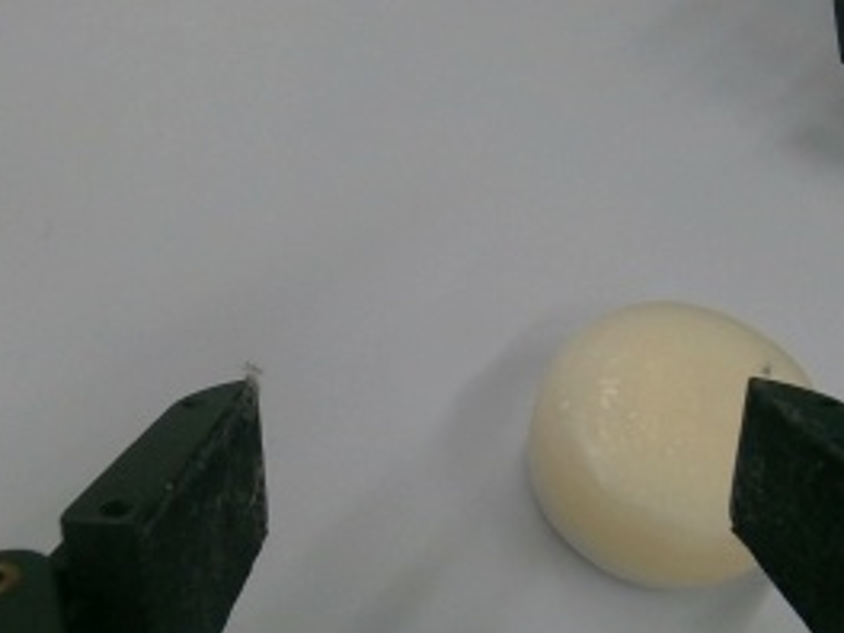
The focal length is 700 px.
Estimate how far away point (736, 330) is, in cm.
16.5
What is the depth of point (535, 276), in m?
0.218
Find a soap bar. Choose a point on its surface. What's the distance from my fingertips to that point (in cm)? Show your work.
Where the fingertips would meet: at (487, 430), depth ≈ 11.4 cm
Soap bar: at (637, 414), depth ≈ 15.0 cm
Forward = object depth - fingertip depth = 15.0 - 11.4 = 3.6 cm
Right of the fingertips ≈ 3.6 cm
Down from the fingertips ≈ -0.1 cm
Distance = √(forward² + right² + down²) = √(3.6² + 3.6² + (-0.1)²) = 5.1 cm
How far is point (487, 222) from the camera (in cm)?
23.0
